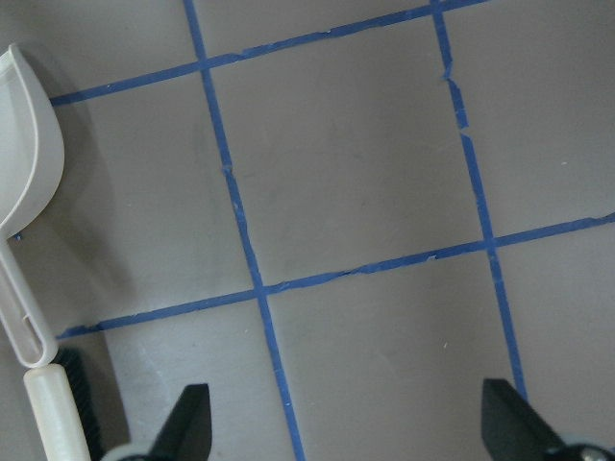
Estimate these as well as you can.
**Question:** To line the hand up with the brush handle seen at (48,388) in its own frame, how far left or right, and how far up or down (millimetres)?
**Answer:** left by 262 mm and down by 122 mm

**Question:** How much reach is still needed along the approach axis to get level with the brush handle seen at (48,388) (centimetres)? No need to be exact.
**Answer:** approximately 25 cm

